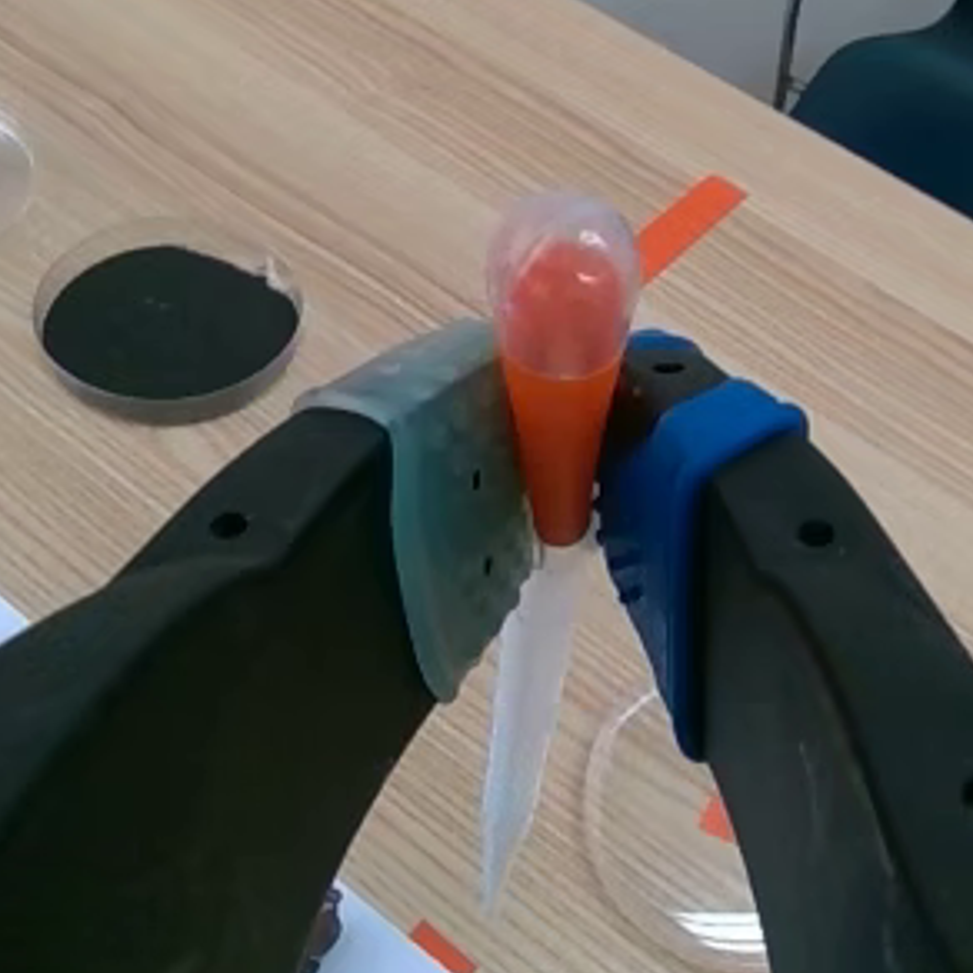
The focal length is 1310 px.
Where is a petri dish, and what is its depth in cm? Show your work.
Location: (661, 848)
Edge pixels: (617, 715), (701, 968)
Apparent size = sqrt((701 - 617)^2 + (968 - 715)^2) = 267 px
True size ≈ 7.4 cm
Distance = focal length * true size / apparent size = 1310 * 7.4 / 267 = 36.3 cm
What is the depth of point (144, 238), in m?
0.48
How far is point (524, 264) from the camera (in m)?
0.09
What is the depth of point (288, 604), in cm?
8.2
